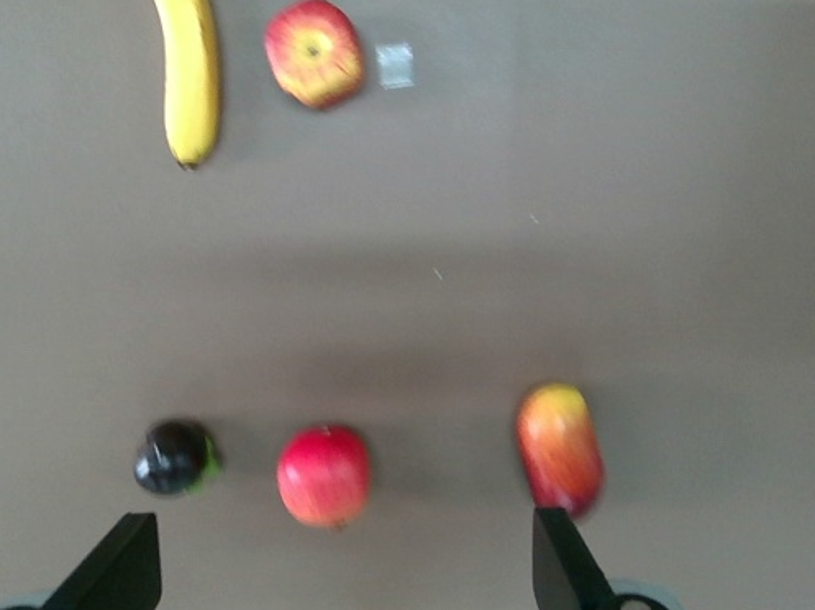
the small red apple at 325,464 distance along gripper axis - 333 mm
required lateral move for the small red apple at 325,464 - left
